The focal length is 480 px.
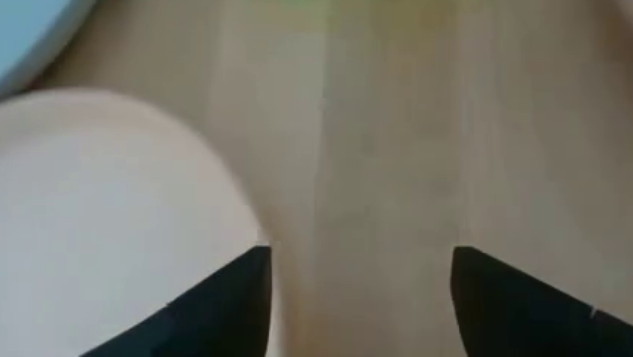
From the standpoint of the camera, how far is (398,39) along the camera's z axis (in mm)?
180

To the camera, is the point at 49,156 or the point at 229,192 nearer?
the point at 229,192

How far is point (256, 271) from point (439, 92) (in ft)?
0.350

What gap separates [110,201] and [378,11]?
0.127 m

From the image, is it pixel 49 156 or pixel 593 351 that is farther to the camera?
pixel 49 156

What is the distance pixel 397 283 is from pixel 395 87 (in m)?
0.070

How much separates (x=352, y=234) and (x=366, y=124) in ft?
0.131

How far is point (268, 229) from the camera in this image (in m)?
0.168

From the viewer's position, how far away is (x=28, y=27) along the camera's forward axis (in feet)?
0.725

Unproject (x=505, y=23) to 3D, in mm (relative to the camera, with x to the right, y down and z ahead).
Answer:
(68, -56, 172)

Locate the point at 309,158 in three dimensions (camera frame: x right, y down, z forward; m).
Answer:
(-0.002, -0.007, 0.173)

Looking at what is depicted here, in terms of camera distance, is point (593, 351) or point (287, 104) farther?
point (287, 104)

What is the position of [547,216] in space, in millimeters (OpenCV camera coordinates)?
(72, 12, 148)

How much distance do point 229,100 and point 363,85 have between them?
0.173 ft

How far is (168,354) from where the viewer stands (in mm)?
61

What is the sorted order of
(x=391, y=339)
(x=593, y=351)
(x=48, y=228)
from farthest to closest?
(x=48, y=228) → (x=391, y=339) → (x=593, y=351)

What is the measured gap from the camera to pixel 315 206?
0.548 feet

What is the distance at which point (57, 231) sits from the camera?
0.189 meters

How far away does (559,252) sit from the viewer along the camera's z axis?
0.144 metres

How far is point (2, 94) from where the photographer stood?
0.634ft

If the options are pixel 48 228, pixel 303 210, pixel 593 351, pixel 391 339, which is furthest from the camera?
pixel 48 228

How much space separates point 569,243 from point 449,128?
5.2 cm

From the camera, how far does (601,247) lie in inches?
5.58
